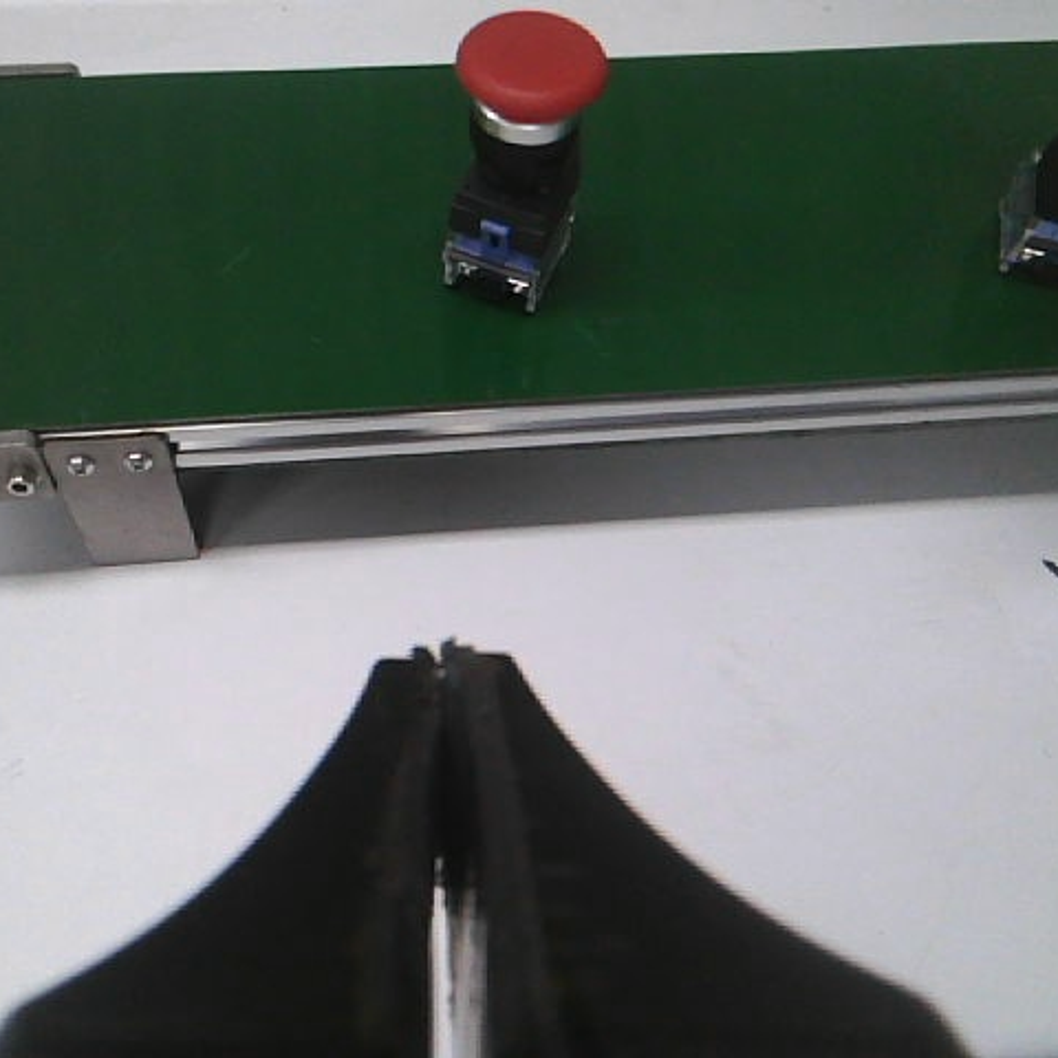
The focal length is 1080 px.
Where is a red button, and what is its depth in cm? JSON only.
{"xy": [534, 67], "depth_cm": 26.9}
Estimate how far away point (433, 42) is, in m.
0.500
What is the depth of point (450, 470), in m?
0.377
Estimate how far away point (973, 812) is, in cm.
31.8
